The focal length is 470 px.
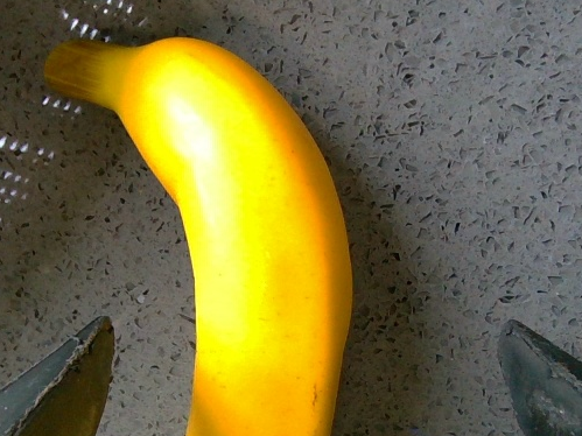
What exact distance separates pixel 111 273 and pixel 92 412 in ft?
0.20

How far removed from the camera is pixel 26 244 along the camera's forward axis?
14.3cm

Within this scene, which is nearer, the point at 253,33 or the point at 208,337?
the point at 208,337

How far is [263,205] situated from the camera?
0.10 m

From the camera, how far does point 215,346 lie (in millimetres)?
97

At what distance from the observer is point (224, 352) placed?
0.314 ft

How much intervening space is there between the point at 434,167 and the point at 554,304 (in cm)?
4.8

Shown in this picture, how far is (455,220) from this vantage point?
5.04 inches

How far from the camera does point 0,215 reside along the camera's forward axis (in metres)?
0.14

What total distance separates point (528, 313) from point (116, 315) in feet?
0.39

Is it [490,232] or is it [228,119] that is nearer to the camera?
[228,119]

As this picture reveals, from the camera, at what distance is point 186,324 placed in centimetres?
13.7

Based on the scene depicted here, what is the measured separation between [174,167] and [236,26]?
2.13 inches

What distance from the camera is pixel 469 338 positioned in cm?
12.7

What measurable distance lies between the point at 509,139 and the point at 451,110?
17mm

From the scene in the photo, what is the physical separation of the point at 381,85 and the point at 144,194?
76 millimetres

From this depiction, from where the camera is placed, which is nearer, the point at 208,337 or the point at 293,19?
the point at 208,337

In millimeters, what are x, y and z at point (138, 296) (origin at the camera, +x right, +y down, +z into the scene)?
(-47, 24, 139)

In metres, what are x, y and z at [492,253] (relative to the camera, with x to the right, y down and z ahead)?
(0.054, 0.010, 0.127)

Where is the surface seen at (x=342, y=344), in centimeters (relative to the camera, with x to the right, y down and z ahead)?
(1.1, 2.7, 10.0)

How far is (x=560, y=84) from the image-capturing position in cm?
12.4
